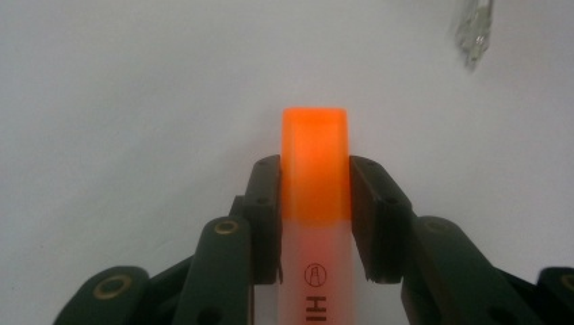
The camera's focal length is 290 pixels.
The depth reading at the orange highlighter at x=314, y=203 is 9.0 cm.
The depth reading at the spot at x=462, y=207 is 13.8 cm.
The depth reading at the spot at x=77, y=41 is 15.2 cm.
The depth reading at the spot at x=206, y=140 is 13.9 cm.
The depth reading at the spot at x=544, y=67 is 17.0 cm.
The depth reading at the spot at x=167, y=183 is 13.1 cm.
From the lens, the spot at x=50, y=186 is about 12.6 cm away.
